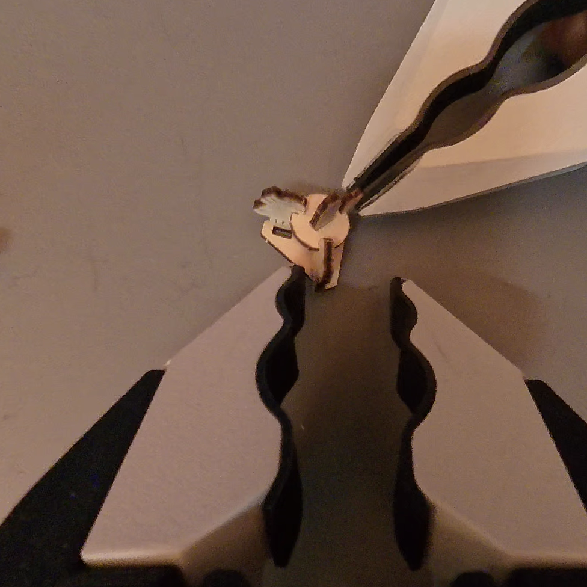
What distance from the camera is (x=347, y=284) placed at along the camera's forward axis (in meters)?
0.16

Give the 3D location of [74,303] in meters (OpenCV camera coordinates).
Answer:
(-0.058, 0.004, 0.142)

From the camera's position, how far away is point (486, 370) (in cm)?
9.1

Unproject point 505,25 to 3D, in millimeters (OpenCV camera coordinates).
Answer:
(55, -67, 121)

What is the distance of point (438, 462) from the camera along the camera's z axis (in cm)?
7.2

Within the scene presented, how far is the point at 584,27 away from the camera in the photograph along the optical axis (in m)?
0.16

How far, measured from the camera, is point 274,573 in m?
0.13

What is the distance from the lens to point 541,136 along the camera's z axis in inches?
4.69

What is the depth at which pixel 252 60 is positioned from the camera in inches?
6.99

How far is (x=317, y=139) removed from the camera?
0.567 feet

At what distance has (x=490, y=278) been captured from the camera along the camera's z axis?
170mm
